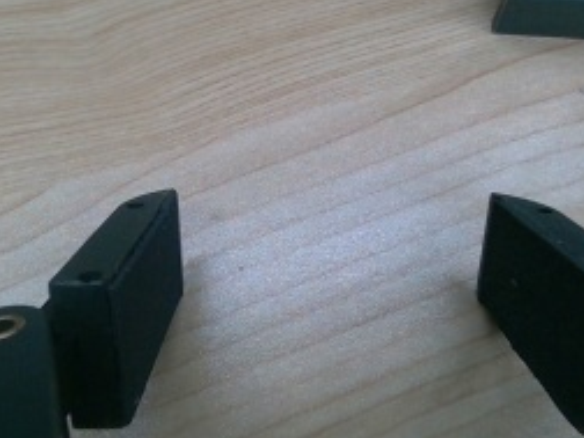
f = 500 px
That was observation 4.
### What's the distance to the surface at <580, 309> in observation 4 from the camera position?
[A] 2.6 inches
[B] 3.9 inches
A

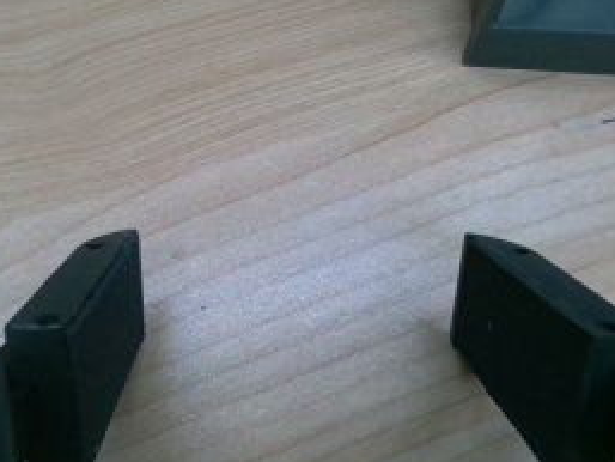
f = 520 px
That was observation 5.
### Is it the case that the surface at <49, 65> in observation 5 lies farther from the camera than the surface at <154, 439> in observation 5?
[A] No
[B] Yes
B

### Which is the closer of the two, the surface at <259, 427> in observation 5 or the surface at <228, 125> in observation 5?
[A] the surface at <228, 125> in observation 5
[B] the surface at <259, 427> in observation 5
B

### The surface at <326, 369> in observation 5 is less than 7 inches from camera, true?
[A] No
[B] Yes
B

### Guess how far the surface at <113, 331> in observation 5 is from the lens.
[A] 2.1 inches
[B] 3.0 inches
B

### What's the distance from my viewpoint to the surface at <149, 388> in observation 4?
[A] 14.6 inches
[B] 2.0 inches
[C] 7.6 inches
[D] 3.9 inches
D

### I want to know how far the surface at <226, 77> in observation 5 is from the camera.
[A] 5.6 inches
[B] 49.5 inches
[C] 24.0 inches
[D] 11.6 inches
A

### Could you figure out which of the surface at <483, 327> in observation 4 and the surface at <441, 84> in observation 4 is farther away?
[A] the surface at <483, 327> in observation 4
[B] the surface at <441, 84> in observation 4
B

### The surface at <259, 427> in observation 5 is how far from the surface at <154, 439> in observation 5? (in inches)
0.8 inches.

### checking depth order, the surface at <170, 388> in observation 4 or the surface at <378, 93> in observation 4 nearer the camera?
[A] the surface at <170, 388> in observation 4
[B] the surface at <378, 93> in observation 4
A

